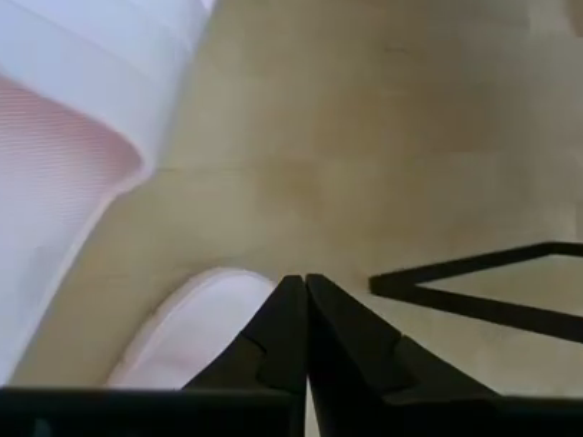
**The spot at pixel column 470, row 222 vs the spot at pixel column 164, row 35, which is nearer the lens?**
The spot at pixel column 164, row 35 is nearer.

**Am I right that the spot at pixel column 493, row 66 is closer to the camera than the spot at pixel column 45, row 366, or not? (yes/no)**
no

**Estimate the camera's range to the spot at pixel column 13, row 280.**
17.2 cm or so.

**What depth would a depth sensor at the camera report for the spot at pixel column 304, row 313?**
Estimated at 8.1 cm.

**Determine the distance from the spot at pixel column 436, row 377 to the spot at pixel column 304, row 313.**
Looks like 2.5 cm.

